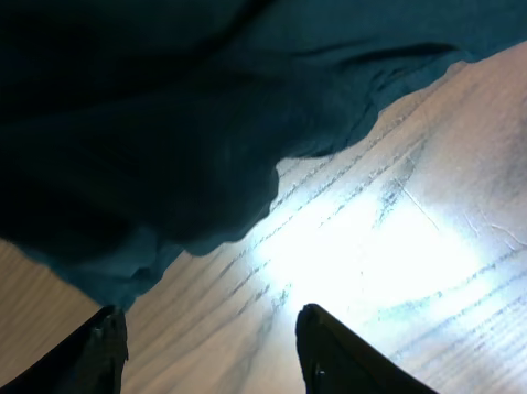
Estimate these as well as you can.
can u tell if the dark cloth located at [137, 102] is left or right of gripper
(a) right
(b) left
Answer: (b)
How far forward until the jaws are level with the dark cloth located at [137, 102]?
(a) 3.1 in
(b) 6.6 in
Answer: (a)
